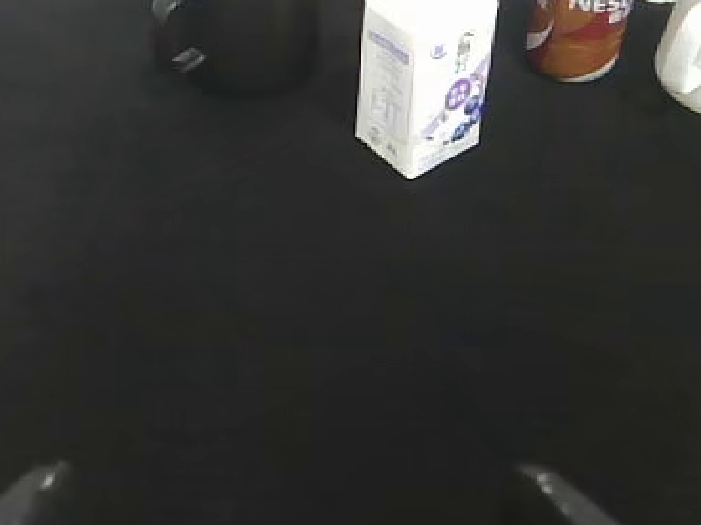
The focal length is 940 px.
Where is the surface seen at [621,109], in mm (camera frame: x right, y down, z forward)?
(159, -90, 576)

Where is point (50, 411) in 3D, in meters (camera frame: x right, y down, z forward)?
(-0.131, 0.065, 0.400)

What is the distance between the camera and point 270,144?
1.767ft

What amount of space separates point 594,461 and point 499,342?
0.07 meters

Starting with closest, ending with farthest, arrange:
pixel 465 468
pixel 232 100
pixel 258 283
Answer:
pixel 465 468 < pixel 258 283 < pixel 232 100

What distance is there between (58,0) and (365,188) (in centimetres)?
28.0

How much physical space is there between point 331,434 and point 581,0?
1.017ft

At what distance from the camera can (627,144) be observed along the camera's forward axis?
55.3 centimetres

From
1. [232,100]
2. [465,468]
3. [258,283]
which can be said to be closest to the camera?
[465,468]

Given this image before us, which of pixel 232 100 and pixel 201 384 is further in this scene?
pixel 232 100

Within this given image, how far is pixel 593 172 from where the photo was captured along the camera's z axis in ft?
1.75

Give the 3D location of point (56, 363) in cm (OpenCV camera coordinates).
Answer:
(-13.4, 4.6, 41.8)

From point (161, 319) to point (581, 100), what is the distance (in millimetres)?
295

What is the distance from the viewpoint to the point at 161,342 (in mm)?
431

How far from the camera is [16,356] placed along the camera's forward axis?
1.379ft

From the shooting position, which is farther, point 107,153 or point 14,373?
point 107,153

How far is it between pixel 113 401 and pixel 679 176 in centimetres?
32.8

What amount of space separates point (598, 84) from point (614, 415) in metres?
0.25

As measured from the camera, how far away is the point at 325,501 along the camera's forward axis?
378 mm

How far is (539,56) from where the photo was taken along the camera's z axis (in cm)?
59.8

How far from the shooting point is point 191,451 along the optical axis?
1.281ft

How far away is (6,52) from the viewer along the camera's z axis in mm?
591

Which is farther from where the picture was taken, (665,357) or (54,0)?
(54,0)
